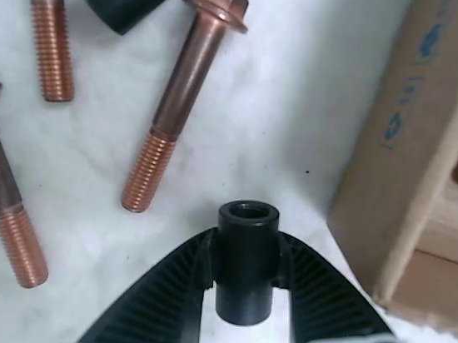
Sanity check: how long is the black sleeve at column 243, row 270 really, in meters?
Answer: 0.041 m
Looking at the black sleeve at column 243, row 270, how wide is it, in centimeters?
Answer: 2.7 cm
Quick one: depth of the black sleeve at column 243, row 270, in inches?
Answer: 4.5 in
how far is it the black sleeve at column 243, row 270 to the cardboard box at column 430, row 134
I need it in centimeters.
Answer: 6.5 cm
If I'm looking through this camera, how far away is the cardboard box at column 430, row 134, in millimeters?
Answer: 82 mm
